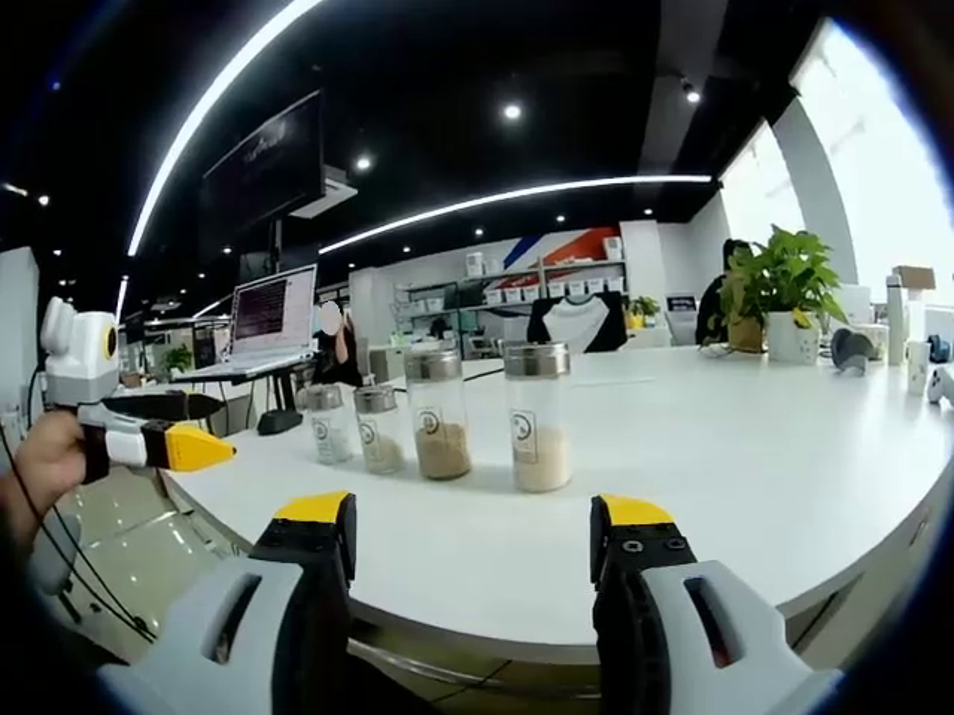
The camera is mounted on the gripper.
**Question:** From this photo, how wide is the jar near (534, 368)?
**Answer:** 44 mm

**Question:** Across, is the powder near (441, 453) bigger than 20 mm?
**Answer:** yes

